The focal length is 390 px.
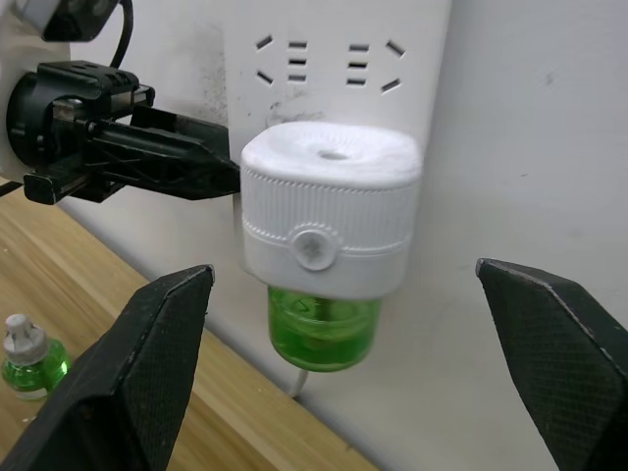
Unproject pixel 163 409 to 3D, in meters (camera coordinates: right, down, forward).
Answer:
(-0.028, 0.032, 0.069)

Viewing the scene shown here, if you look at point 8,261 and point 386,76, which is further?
point 8,261

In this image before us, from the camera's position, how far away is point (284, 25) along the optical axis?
131 mm

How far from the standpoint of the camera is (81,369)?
60 mm

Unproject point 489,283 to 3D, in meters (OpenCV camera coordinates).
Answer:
(0.045, 0.012, 0.098)

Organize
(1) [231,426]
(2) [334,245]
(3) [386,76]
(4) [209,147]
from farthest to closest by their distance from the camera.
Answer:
(1) [231,426]
(4) [209,147]
(3) [386,76]
(2) [334,245]

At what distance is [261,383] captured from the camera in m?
0.35

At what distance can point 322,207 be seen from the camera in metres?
0.10

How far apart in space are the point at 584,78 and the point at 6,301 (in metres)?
0.48

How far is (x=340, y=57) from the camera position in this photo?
0.424 feet

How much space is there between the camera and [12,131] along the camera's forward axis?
0.15m

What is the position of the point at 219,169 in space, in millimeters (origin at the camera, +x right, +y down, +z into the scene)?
(-39, -27, 155)

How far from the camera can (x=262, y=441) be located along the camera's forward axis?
31.3 centimetres

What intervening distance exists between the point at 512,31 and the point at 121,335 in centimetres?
17.1

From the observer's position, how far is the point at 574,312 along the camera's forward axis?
68 millimetres

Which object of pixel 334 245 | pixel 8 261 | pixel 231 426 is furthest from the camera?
pixel 8 261

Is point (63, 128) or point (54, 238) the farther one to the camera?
point (54, 238)

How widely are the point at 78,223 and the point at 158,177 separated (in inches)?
16.03

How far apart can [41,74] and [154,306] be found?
13.9 cm

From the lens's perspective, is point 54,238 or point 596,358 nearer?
point 596,358

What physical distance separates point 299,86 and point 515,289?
9.8cm

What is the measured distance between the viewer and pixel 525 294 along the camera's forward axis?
0.08m
